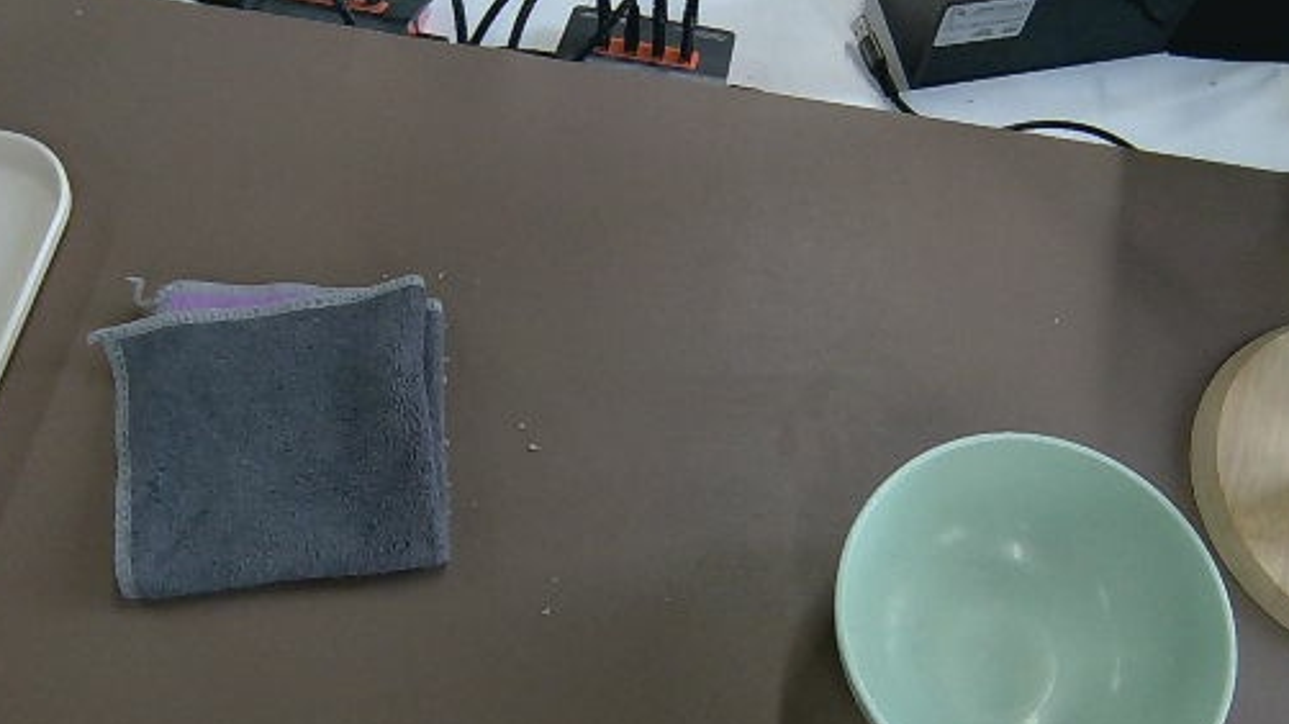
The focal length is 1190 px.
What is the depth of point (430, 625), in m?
0.45
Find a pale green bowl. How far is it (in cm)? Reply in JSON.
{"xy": [1030, 607], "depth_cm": 44.3}
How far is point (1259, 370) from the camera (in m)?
0.49
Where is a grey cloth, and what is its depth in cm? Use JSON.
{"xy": [278, 422], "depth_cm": 46.4}
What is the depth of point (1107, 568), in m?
0.43
